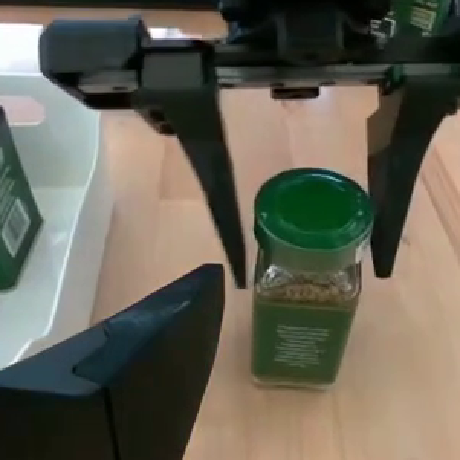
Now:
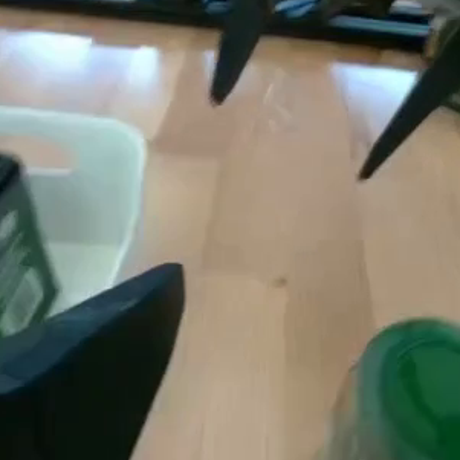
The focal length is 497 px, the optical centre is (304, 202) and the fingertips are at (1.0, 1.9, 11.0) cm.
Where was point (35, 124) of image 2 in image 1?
[8, 85]
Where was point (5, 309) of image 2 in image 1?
[4, 224]
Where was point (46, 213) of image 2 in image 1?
[24, 156]
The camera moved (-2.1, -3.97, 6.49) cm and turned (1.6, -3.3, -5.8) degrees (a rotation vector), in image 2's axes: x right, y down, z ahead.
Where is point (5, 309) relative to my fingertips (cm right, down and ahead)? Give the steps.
Same point in image 1: (4, 224)
Lens distortion: small
Corrected for the turn = (4, 224) rotated by (-1.6, 3.3, 5.8) degrees = (40, 209)
Disparity in y = 209 - 309 = -100 px
Pixels from centre = 209 - 202 = 7 px
Depth = (focal length × move down - pixels from centre × move ahead) / disparity = (497 × (-3.97) - 7 × 6.49) / (-100) = (-1973.09 - 45.43) / (-100) = -2018.52 / (-100) = 20.2 cm
Right of the camera ≈ -12.3 cm
Down from the camera ≈ 4.4 cm
Offset = (right, down, depth) - fingertips = (-12.3, 4.4, 20.2) - (1.0, 1.9, 11.0) = (-13.3, 2.5, 9.2) cm
Between the fingers? no
